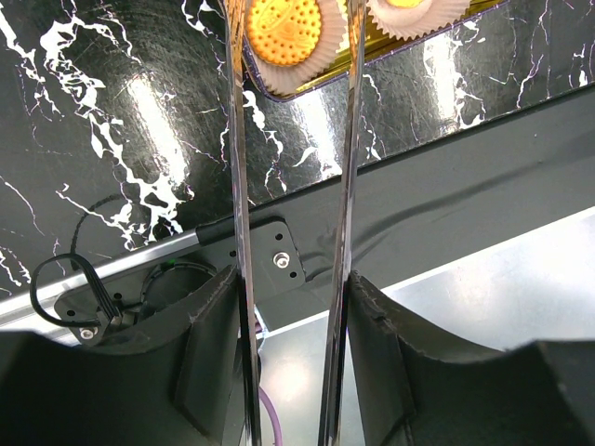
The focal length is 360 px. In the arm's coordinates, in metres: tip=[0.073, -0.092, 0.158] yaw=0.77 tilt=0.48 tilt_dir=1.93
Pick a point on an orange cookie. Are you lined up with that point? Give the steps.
Orange cookie: at (284, 27)
Going straight down, the gripper lands at: (256, 171)
Offset right in the image ≈ 0.019 m
Offset up in the image ≈ 0.100 m
Image right, in the arm's axes = (cos(yaw), sin(yaw)) = (cos(0.77), sin(0.77)) = (0.718, 0.696)
Image up, in the arm's axes = (-sin(yaw), cos(yaw)) = (-0.696, 0.718)
Move = offset right × image right + offset up × image up = 0.019 × (0.718, 0.696) + 0.100 × (-0.696, 0.718) = (-0.056, 0.085) m
Target = tip + move = (0.073, -0.092) + (-0.056, 0.085) = (0.017, -0.007) m
Distance to move = √((-0.056)² + 0.085²) = 0.102 m
Lined up (within 0.02 m)? 0.102 ≥ 0.02, so no
